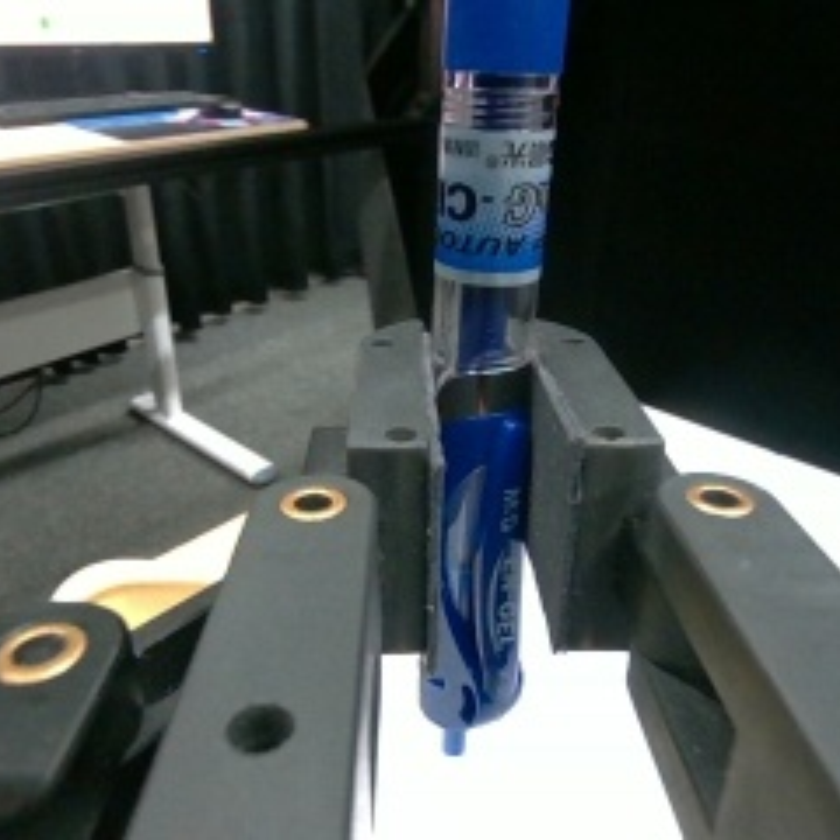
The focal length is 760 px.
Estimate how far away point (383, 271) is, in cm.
149.9
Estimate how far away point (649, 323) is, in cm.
111.5
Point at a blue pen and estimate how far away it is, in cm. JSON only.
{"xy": [516, 71], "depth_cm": 7.0}
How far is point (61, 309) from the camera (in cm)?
158.5
